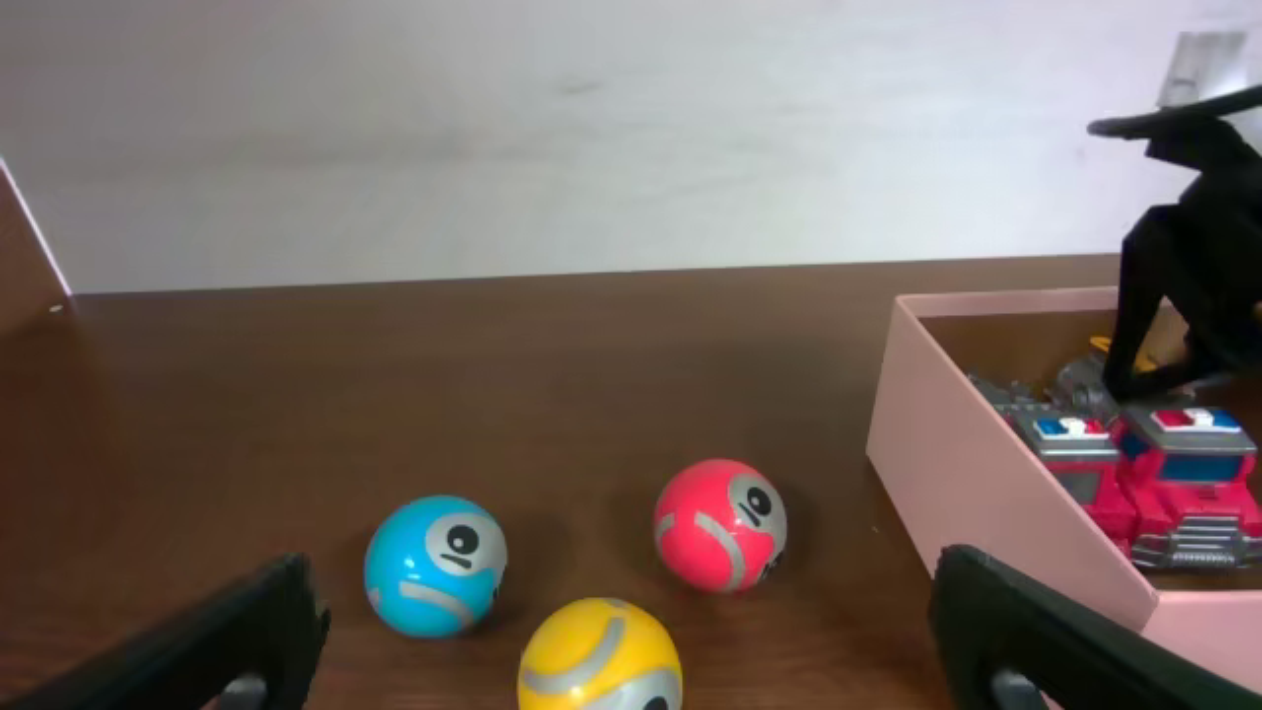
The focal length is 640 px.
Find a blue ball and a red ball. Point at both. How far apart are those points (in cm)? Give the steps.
Blue ball: pixel (436, 561), depth ≈ 25.1 cm
Red ball: pixel (720, 521), depth ≈ 26.8 cm
Offset in the image plane ≈ 11.4 cm
Depth offset = 26.8 − 25.1 = 1.7 cm
Total distance = √(offset in the image plane² + depth offset²) = √(11.4² + 1.7²) = 11.5 cm
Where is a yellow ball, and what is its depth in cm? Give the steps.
Pixel: (598, 659)
Opposite edges: (523, 653), (677, 653)
Size in pixels = 677 − 523 = 154 px
Physical size ≈ 5.3 cm
Distance from the camera = focal length × physical size ÷ size in pixels = 640 × 5.3 ÷ 154 = 22.0 cm
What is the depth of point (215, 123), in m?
0.550
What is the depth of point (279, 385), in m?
0.472
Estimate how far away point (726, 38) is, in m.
0.523
